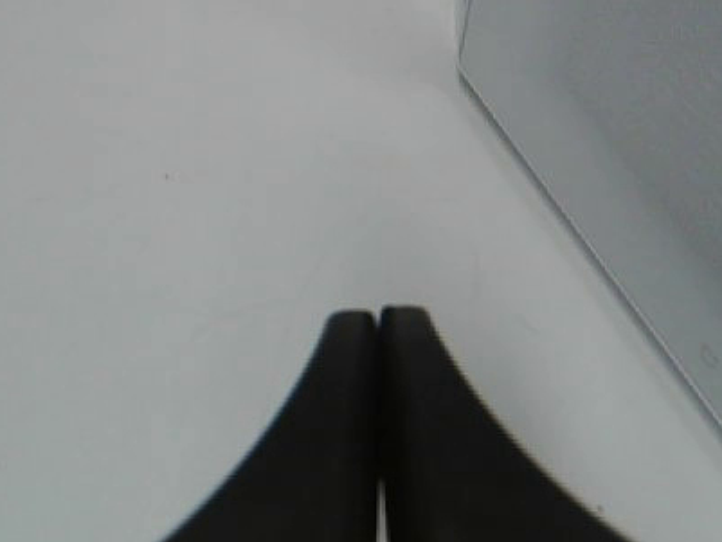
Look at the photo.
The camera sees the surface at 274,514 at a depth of 76 mm.
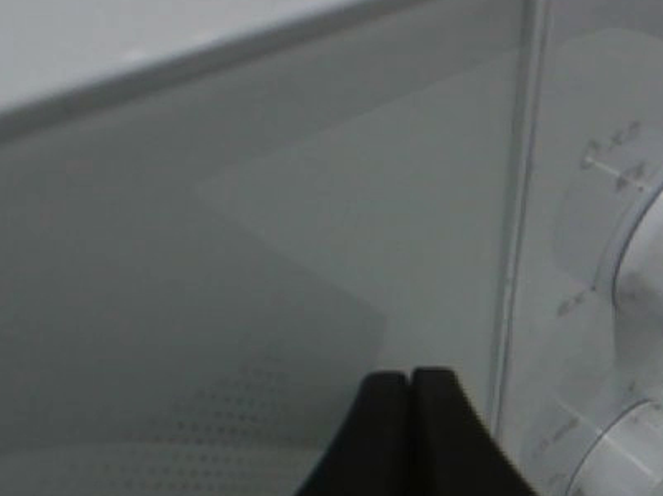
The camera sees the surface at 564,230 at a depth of 136 mm.
